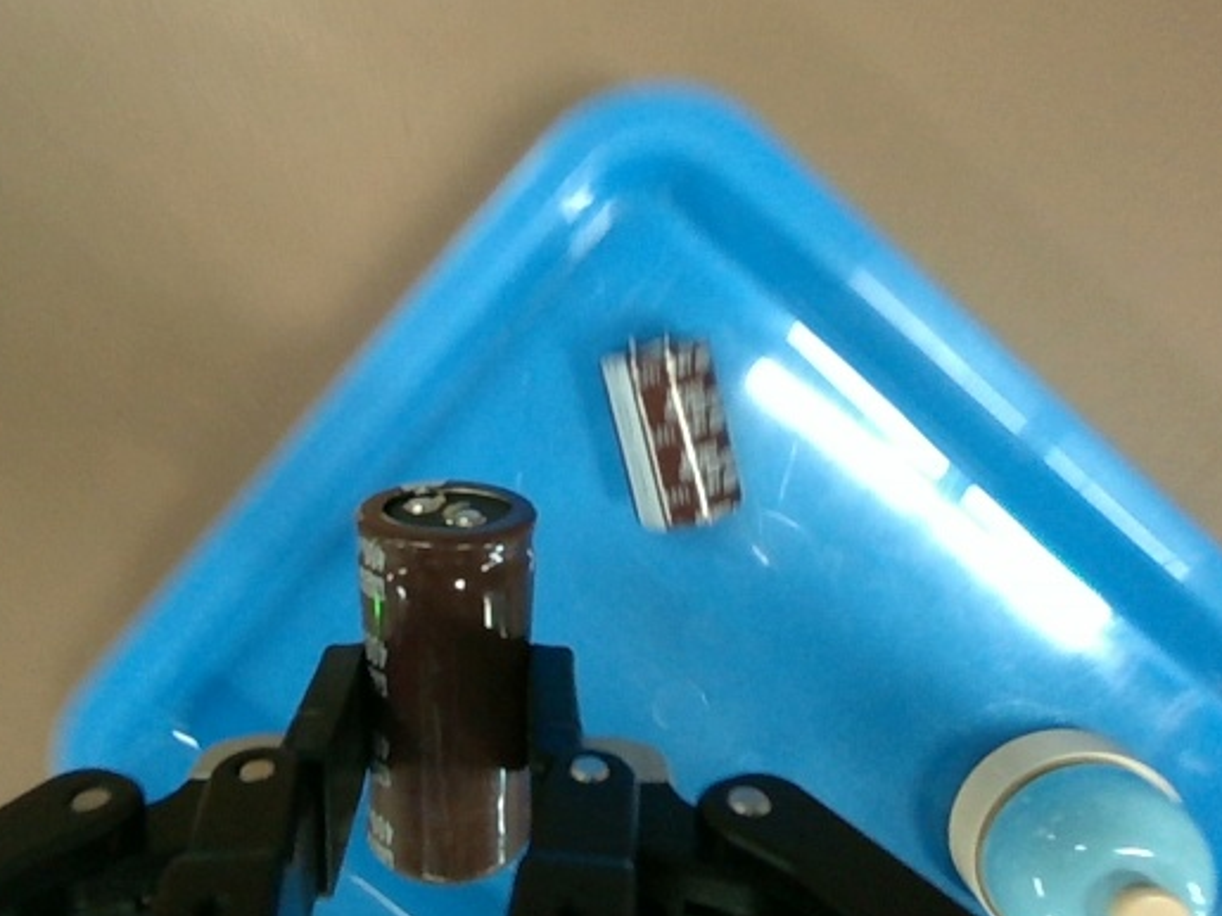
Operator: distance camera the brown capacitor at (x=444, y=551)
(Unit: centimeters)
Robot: 14.0 cm.
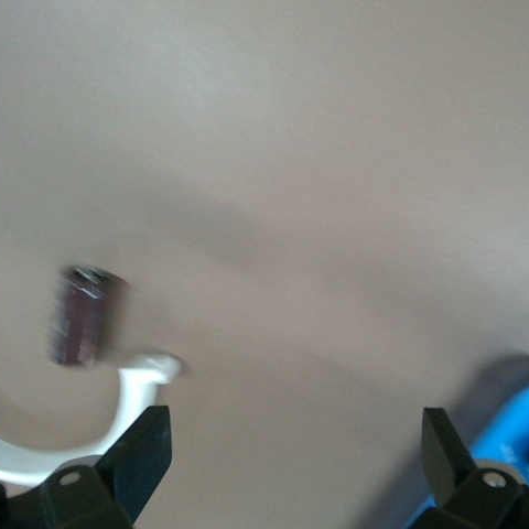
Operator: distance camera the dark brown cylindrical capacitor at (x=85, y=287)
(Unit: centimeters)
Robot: 27.4 cm.
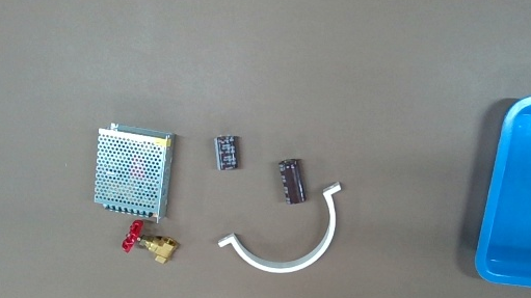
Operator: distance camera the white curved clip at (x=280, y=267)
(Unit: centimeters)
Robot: 61.0 cm.
